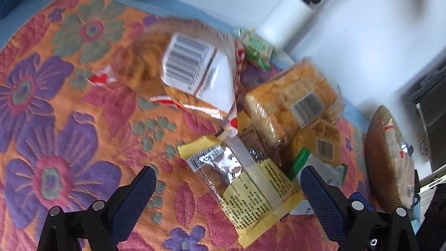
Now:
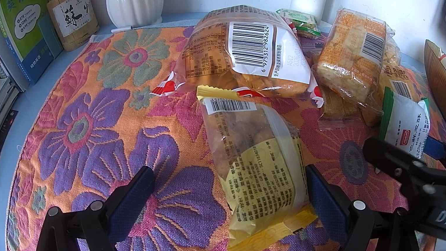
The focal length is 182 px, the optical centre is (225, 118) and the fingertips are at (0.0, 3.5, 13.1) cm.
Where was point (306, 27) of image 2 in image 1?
[258, 57]
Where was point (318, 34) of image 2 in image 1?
[266, 68]
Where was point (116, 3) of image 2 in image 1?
out of view
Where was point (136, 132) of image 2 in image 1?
[67, 113]
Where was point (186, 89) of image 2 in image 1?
[118, 85]
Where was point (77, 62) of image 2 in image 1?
[41, 15]
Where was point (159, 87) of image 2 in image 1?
[95, 76]
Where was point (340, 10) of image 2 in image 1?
[303, 59]
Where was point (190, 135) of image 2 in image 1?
[110, 132]
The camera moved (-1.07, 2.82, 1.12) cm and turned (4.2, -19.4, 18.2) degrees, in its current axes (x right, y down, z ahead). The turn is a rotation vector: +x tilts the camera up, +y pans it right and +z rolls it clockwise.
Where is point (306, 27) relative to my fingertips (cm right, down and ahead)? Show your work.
In image 1: (258, 57)
Lens distortion: too large to triangulate
Estimated depth ≈ 16.9 cm
Right of the camera ≈ 8.9 cm
Down from the camera ≈ -10.1 cm
Offset = (right, down, depth) − fingertips = (8.9, -10.1, 16.9) − (0.0, 3.5, 13.1) = (8.9, -13.6, 3.8) cm
If I closed now, would that point be between the fingertips? no
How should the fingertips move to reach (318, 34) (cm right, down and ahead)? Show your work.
In image 1: (266, 68)
Lens distortion: too large to triangulate
Estimated depth ≈ 16.9 cm
Right of the camera ≈ 10.5 cm
Down from the camera ≈ -9.4 cm
Offset = (right, down, depth) − fingertips = (10.5, -9.4, 16.9) − (0.0, 3.5, 13.1) = (10.5, -12.9, 3.8) cm
If I closed now, would that point be between the fingertips? no
